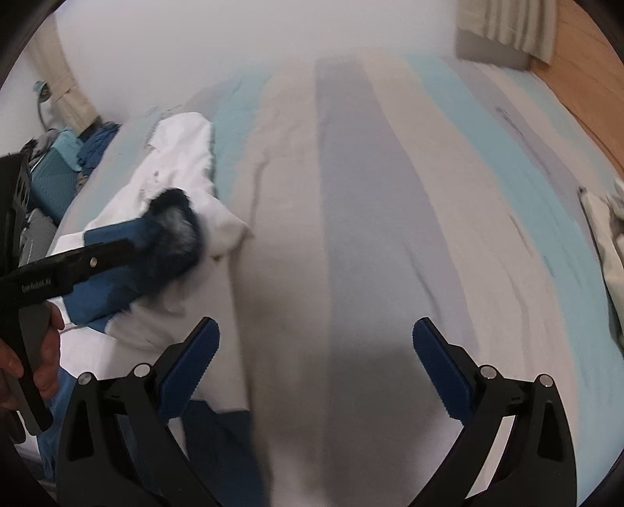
> From where this photo was taken, how far away is pixel (169, 316)? Roughly is fine.
around 22 centimetres
> What's the depth to pixel (440, 119)? Roughly is fine.
around 39 centimetres
> What distance is there between pixel (389, 206) and pixel (261, 268)? Roughly is fine.
around 17 centimetres
> Please determine whether pixel (389, 206) is closer to the camera than pixel (307, 103).
yes
